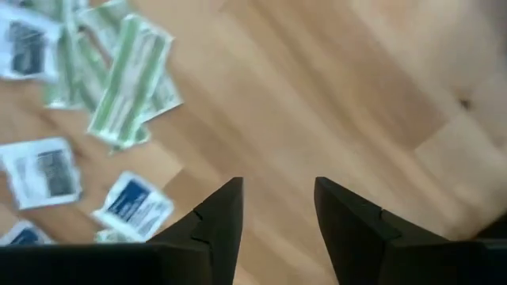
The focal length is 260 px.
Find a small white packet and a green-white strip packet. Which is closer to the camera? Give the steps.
Small white packet: at (135, 212), depth ≈ 20.2 cm
Green-white strip packet: at (138, 68), depth ≈ 17.8 cm
Comparison: 17.8 < 20.2
Answer: green-white strip packet
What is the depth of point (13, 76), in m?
0.18
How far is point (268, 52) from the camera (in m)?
0.18
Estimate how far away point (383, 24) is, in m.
0.17
